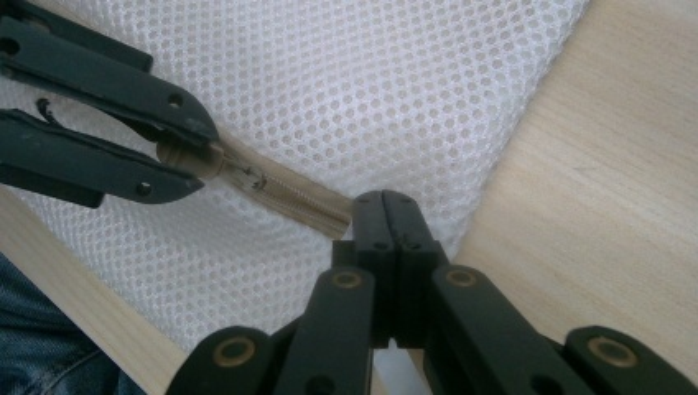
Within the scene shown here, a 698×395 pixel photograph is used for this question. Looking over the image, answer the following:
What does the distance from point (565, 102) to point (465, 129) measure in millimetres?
31

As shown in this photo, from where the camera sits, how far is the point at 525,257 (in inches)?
4.15

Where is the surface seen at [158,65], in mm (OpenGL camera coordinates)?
(-69, 48, -129)

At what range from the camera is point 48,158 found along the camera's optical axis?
7.0 centimetres

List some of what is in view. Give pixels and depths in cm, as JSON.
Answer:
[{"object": "beige zipper", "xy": [288, 198], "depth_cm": 11.5}]

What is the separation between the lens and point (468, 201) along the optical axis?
4.09 inches

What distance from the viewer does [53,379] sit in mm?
207

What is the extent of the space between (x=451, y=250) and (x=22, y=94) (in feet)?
0.57

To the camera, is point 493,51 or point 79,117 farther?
point 79,117

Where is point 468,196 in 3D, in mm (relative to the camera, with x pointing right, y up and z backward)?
(35, 0, -104)

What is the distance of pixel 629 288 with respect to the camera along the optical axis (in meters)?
0.10

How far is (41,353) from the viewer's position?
0.21 meters

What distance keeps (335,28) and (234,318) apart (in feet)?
0.33

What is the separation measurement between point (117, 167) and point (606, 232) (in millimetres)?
127

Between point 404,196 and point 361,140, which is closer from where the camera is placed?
point 404,196

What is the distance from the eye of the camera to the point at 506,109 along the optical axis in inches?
4.06

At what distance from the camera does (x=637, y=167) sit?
10.0 cm
